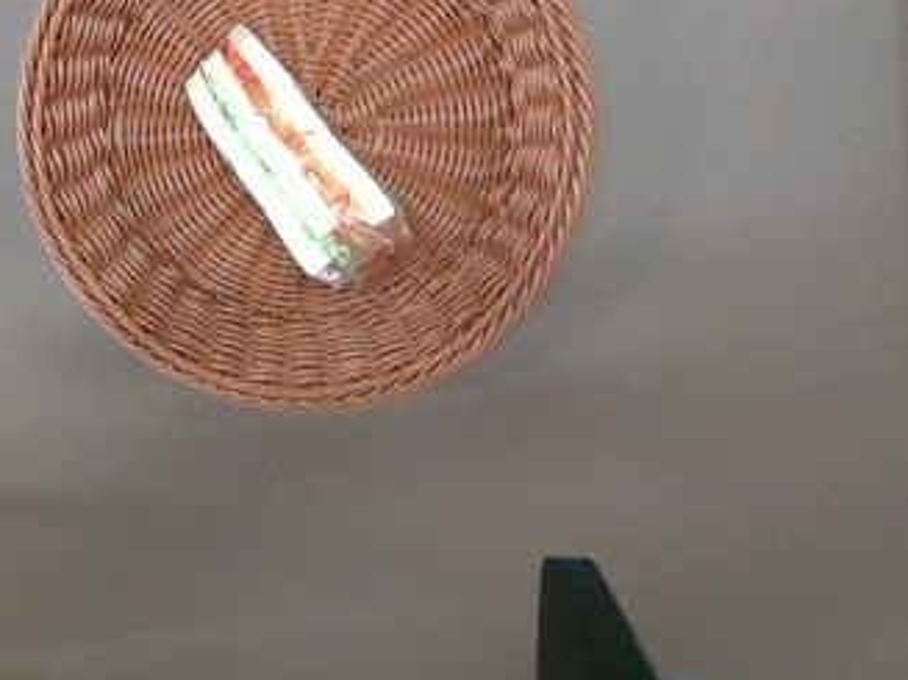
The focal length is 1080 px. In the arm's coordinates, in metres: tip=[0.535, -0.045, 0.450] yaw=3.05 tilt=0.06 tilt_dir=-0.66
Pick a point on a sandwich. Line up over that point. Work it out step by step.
Sandwich: pixel (292, 154)
Spot straight below the gripper: (317, 244)
Error right in the picture ~ -0.013 m
Error up in the picture ~ 0.040 m
Picture right, in the arm's axes = (cos(yaw), sin(yaw)) = (cos(3.05), sin(3.05)) = (-0.996, 0.091)
Picture up, in the arm's axes = (-sin(yaw), cos(yaw)) = (-0.091, -0.996)
Move = error right * picture right + error up * picture up = -0.013 * (-0.996, 0.091) + 0.040 * (-0.091, -0.996) = (0.009, -0.041) m
Goal = tip + move = (0.535, -0.045) + (0.009, -0.041) = (0.544, -0.086) m
Length of the move = sqrt(0.009**2 + (-0.041)**2) = 0.042 m
Already lined up (within 0.02 m)? 0.042 >= 0.02, so no
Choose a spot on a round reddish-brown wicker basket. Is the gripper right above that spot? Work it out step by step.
Round reddish-brown wicker basket: pixel (115, 220)
Spot straight below the gripper: (317, 244)
Error right in the picture ~ -0.116 m
Error up in the picture ~ 0.000 m
Picture right, in the arm's axes = (cos(yaw), sin(yaw)) = (cos(3.05), sin(3.05)) = (-0.996, 0.091)
Picture up, in the arm's axes = (-sin(yaw), cos(yaw)) = (-0.091, -0.996)
Move = error right * picture right + error up * picture up = -0.116 * (-0.996, 0.091) + 0.000 * (-0.091, -0.996) = (0.116, -0.011) m
Goal = tip + move = (0.535, -0.045) + (0.116, -0.011) = (0.651, -0.056) m
Length of the move = sqrt(0.116**2 + (-0.011)**2) = 0.117 m
Lined up (within 0.02 m)? 0.117 >= 0.02, so no
